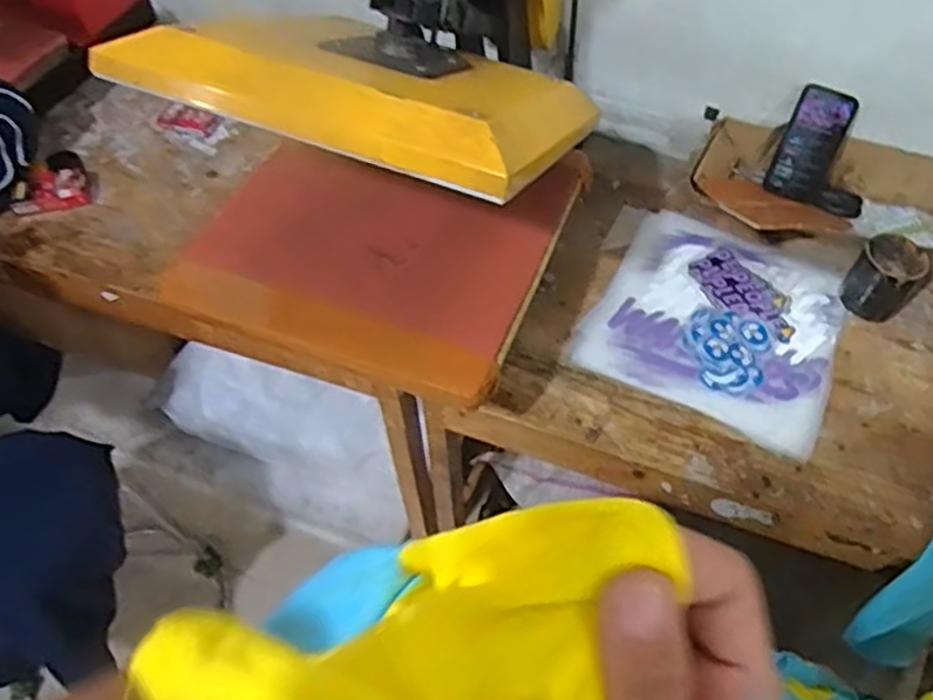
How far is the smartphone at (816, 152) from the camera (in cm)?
110.6
